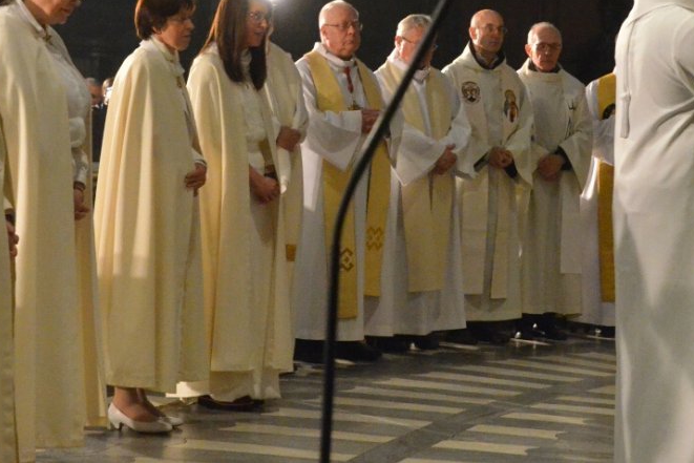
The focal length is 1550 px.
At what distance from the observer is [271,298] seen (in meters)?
7.30

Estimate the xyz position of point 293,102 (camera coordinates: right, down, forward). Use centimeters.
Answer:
(-28, -67, 802)

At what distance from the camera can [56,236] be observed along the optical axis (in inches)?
218

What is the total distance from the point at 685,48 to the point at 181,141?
2521 millimetres

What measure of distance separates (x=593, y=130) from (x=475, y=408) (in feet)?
10.5

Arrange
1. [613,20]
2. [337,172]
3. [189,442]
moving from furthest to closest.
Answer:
[613,20] > [337,172] > [189,442]

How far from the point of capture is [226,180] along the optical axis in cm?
698

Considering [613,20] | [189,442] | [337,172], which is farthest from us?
[613,20]

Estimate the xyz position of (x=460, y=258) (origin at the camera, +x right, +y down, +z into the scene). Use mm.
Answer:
(698, 168, 9508)

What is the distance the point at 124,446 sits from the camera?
20.5ft

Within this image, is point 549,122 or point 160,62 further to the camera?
point 549,122

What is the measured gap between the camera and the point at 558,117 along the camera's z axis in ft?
33.2

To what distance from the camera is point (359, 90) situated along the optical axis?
8893 mm

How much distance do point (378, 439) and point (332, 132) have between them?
2.62 metres

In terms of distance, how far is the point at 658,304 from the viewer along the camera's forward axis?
4.77 meters

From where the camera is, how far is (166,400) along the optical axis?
7.31 metres

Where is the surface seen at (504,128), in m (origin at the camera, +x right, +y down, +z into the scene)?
(1.01, -0.66, 9.84)

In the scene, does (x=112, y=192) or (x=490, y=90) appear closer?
(x=112, y=192)

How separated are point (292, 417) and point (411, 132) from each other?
8.94 feet

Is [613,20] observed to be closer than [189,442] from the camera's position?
No

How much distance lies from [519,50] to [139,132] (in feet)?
30.7

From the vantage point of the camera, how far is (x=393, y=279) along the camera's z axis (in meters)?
9.28

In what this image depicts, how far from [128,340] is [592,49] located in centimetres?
957
